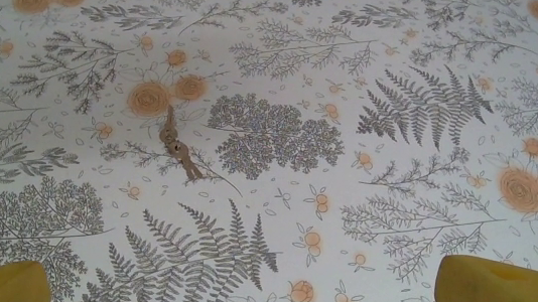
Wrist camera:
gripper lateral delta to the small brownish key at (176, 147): Left by 56 millimetres.
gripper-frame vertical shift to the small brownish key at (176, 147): Down by 97 millimetres.
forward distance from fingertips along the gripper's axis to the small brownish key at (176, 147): 248 millimetres.
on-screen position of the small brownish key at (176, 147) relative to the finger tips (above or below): Above.
